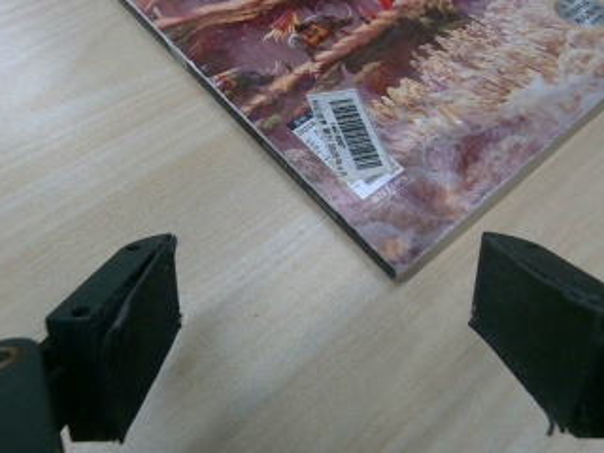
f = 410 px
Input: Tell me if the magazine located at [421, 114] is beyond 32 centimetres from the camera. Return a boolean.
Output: false
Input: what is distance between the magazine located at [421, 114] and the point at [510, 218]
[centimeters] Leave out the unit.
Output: 4.8
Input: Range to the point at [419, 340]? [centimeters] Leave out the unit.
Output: 11.9
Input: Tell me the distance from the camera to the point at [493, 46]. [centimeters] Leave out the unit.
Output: 17.3
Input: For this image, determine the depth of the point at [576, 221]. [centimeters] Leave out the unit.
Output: 14.2
